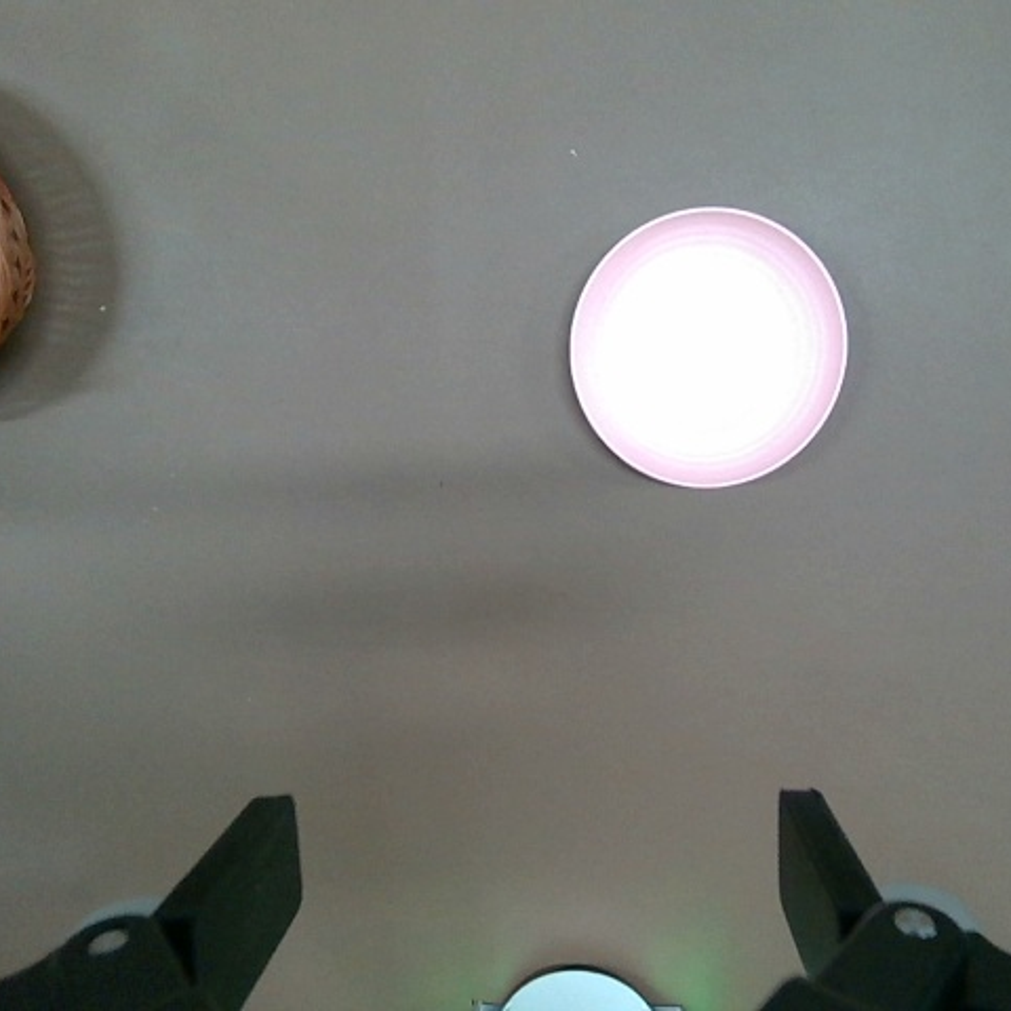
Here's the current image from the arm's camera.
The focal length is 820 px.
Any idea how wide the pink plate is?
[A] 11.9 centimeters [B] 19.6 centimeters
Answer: B
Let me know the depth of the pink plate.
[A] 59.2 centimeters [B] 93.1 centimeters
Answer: A
